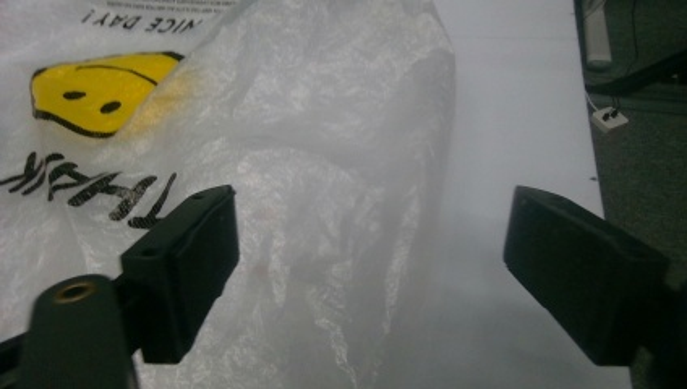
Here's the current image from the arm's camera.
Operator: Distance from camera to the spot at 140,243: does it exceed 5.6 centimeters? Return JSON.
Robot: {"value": true}
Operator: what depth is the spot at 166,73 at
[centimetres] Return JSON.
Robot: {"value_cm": 22.0}
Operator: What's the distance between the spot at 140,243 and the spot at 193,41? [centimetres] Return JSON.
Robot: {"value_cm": 21.7}
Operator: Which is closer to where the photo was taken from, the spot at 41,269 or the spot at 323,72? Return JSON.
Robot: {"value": "spot at 41,269"}
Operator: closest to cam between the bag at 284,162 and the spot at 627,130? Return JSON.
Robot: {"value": "bag at 284,162"}
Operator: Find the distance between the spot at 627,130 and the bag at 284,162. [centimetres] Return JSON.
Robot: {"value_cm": 116.8}
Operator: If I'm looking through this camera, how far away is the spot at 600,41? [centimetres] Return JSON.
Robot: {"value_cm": 113.3}
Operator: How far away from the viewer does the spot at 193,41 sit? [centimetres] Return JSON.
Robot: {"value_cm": 24.3}
